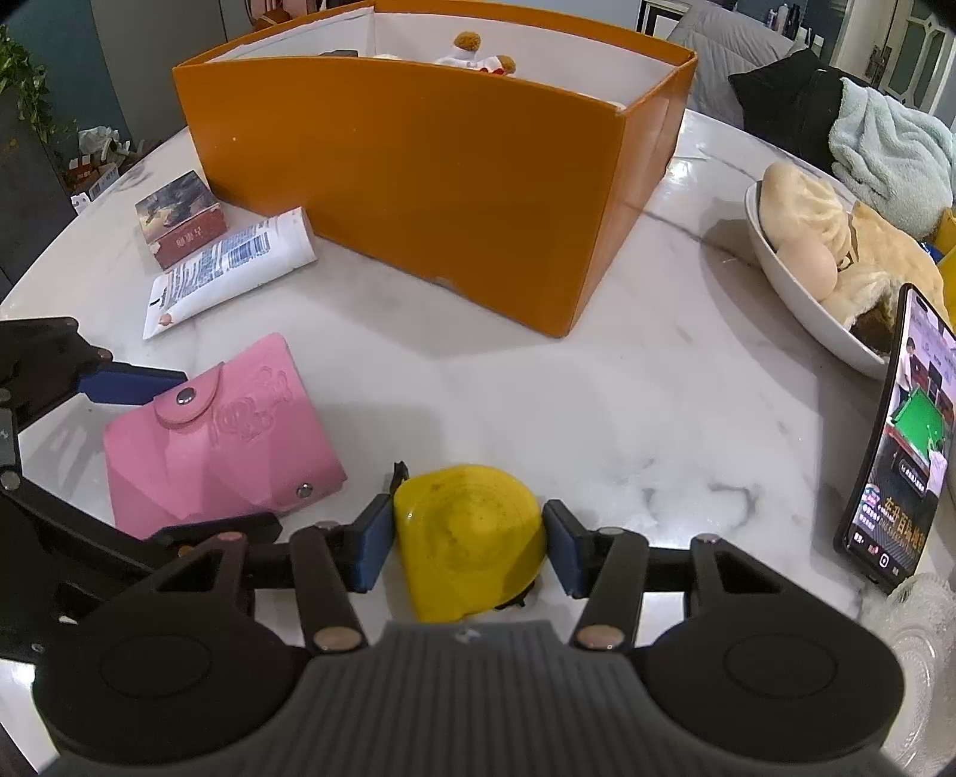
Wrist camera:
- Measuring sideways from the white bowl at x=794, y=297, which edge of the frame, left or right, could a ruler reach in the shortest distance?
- Right.
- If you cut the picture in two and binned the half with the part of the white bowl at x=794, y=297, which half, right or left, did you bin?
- Right.
